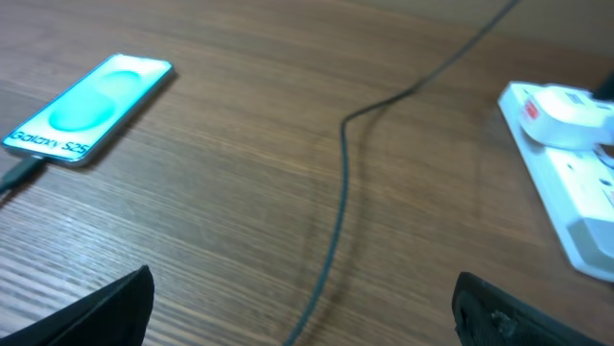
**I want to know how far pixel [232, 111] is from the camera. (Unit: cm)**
28.8

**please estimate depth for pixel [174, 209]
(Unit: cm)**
21.2

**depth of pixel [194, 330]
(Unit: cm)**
16.4

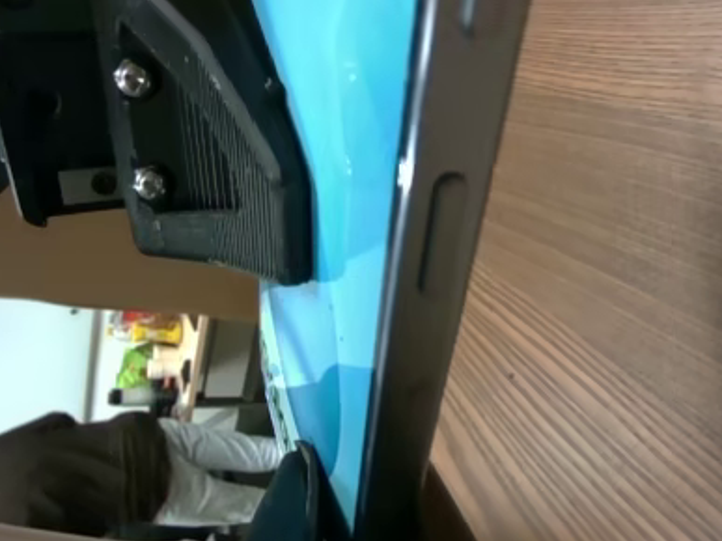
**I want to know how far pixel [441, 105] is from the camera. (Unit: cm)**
5.1

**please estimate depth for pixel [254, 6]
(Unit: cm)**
8.9

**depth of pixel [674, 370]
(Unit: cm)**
27.0

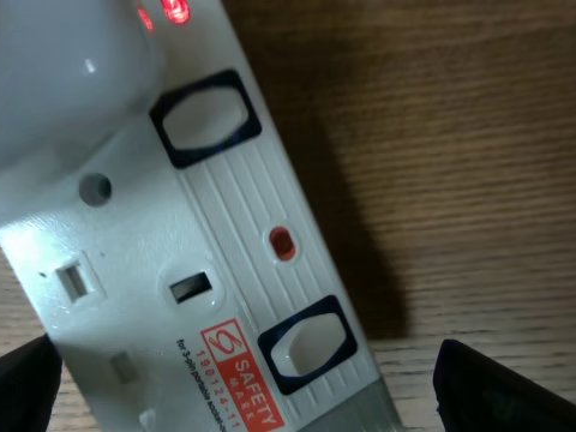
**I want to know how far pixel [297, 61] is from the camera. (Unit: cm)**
9.9

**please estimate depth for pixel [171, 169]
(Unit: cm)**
7.6

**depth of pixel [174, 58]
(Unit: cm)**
7.6

